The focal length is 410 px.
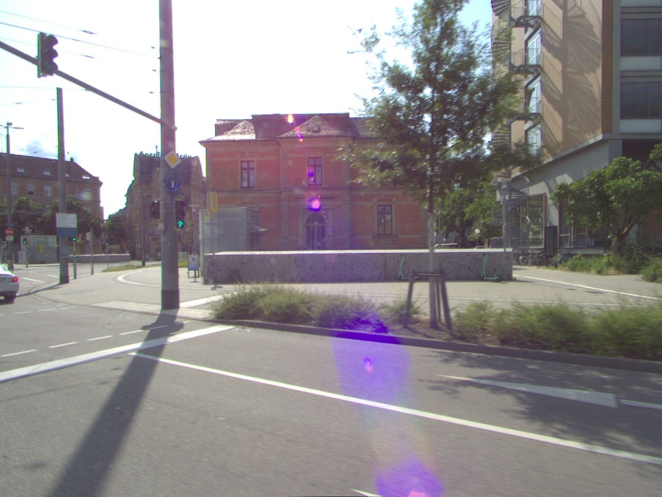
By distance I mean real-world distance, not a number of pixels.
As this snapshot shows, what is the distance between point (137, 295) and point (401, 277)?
10872 mm

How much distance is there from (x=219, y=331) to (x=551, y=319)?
632 centimetres

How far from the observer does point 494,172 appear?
804 centimetres

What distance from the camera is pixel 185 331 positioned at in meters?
8.52

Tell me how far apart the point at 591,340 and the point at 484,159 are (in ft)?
10.5

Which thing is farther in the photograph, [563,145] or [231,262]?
[231,262]

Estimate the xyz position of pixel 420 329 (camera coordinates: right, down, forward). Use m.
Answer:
(1.78, 1.55, 8.02)

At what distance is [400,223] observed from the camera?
3633cm

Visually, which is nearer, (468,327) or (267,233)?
(468,327)

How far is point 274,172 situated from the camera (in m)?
36.9

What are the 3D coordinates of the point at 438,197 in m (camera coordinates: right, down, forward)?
(2.26, -1.02, 8.50)

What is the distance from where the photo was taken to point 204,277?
20037 millimetres

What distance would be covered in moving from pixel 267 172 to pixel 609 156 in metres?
25.8

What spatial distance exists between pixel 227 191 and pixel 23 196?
63.0 meters

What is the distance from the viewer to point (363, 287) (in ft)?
52.2

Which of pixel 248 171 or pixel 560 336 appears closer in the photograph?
pixel 560 336

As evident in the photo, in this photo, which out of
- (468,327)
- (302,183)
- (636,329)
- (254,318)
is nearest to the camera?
(636,329)

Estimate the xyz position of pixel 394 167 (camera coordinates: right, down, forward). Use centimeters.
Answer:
(121, -150, 781)

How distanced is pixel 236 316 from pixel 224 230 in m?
18.7

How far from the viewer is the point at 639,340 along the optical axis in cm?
573

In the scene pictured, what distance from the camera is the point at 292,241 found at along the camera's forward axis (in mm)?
36005

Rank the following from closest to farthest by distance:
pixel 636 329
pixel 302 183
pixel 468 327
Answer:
pixel 636 329 → pixel 468 327 → pixel 302 183

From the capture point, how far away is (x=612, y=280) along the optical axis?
17.7 meters
